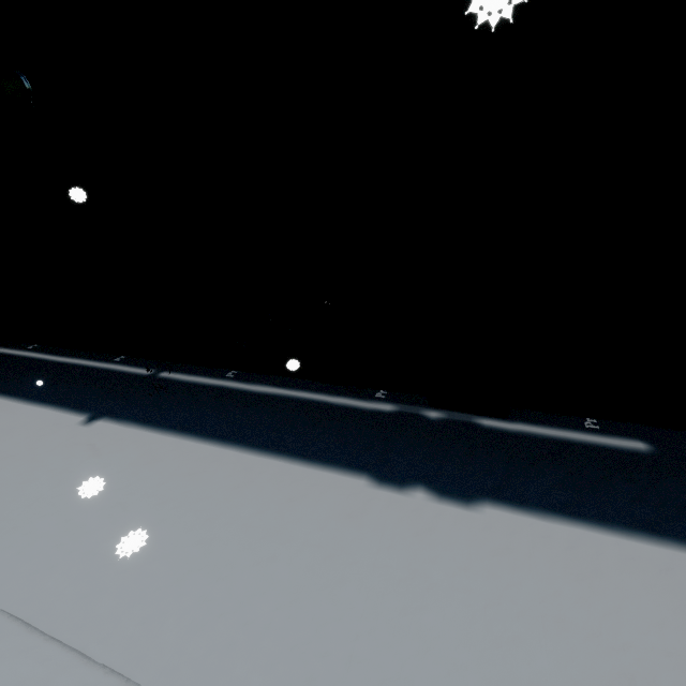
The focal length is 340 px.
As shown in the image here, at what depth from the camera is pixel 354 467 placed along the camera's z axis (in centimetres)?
381

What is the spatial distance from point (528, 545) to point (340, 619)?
5.54 feet

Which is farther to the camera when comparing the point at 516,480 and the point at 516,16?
the point at 516,480

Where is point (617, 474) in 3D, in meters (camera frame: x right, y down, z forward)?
(2.78, 1.33, 3.47)

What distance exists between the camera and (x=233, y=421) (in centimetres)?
466

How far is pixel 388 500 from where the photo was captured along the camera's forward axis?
11.2 ft

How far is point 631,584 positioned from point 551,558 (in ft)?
1.76

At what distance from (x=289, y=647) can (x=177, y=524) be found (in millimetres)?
1599

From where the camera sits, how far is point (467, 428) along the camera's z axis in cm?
420

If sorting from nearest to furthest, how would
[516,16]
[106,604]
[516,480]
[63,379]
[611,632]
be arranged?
[611,632]
[516,16]
[106,604]
[516,480]
[63,379]

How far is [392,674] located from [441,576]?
29.4 inches

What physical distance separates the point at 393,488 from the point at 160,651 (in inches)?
88.8

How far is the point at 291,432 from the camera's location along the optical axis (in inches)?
172

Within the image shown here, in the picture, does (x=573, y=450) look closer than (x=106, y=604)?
No

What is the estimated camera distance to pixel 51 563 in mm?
3148

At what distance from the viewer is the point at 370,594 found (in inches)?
107

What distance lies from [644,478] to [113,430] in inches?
248

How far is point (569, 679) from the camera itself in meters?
2.19

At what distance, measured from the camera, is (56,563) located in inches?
124

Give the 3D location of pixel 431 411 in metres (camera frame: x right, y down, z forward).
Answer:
(1.17, 0.90, 4.52)

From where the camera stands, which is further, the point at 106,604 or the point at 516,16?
the point at 106,604

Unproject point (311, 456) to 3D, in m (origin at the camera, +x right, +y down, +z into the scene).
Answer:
(-0.37, 1.33, 4.02)

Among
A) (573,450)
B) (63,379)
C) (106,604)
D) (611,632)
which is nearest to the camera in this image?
(611,632)
